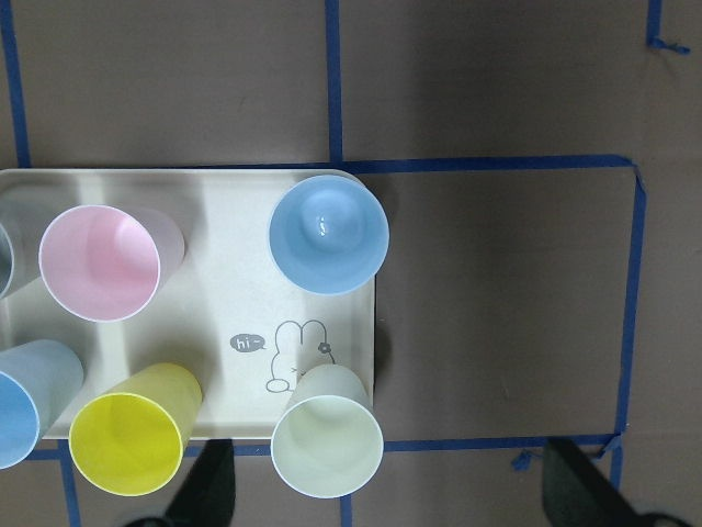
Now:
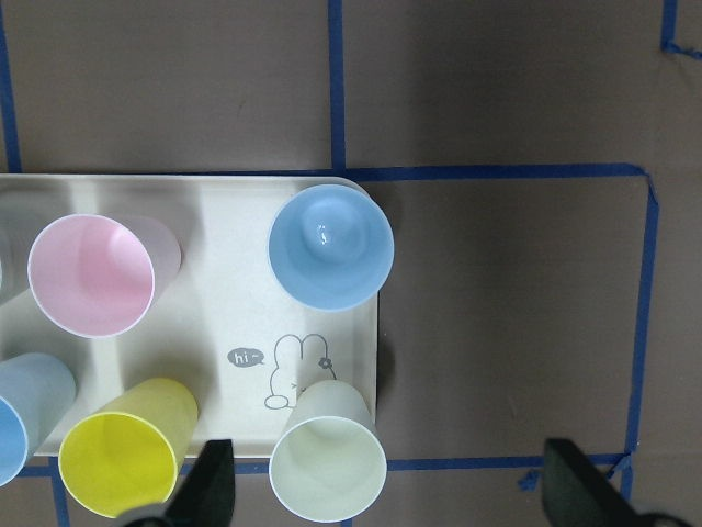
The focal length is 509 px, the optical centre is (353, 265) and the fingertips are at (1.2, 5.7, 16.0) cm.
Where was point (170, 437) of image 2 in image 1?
[176, 418]
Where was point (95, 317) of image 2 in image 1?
[103, 303]
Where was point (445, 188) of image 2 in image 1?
[439, 179]
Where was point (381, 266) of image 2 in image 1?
[377, 254]
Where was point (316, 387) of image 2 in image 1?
[315, 370]
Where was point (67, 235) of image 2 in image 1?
[76, 225]
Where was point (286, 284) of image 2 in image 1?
[287, 272]
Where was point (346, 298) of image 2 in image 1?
[344, 283]
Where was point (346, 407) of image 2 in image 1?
[344, 390]
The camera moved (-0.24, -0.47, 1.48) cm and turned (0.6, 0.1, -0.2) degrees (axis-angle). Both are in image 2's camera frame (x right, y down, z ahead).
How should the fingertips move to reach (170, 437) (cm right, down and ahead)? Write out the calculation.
In image 1: (176, 418)
Lens distortion: small
With the camera's turn undone = (176, 418) rotated by (-0.6, -0.1, 0.2) degrees = (174, 423)
Disparity in y = 423 − 437 = -14 px
Pixels from centre = 423 − 265 = 158 px
Depth = (focal length × move down − pixels from centre × move ahead) ÷ disparity = (509 × (-0.47) − 158 × 1.48) ÷ (-14) = (-239.23 − 233.84) ÷ (-14) = -473.07 ÷ (-14) = 33.8 cm
Right of the camera = (x − centre x) × depth ÷ focal length = (170 − 353) × 33.8 ÷ 509 = -12.2 cm
Down from the camera = (y − centre y) × depth ÷ focal length = (437 − 265) × 33.8 ÷ 509 = 11.4 cm
From the fingertips = (right, down, depth) − fingertips = (-12.2, 11.4, 33.8) − (1.2, 5.7, 16.0) = (-13.4, 5.7, 17.8) cm
If I closed now, would that point be between the fingertips? no
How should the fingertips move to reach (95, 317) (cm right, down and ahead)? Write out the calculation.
In image 1: (103, 303)
Lens distortion: small
With the camera's turn undone = (103, 303) rotated by (-0.6, -0.1, 0.2) degrees = (102, 308)
Disparity in y = 308 − 317 = -9 px, too small to triangulate
Estimated depth ≈ 33.1 cm
Right of the camera = (x − centre x) × depth ÷ focal length = (95 − 353) × 33.1 ÷ 509 = -16.8 cm
Down from the camera = (y − centre y) × depth ÷ focal length = (317 − 265) × 33.1 ÷ 509 = 3.4 cm
From the fingertips = (right, down, depth) − fingertips = (-16.8, 3.4, 33.1) − (1.2, 5.7, 16.0) = (-18.0, -2.3, 17.1) cm
If I closed now, would that point be between the fingertips? no
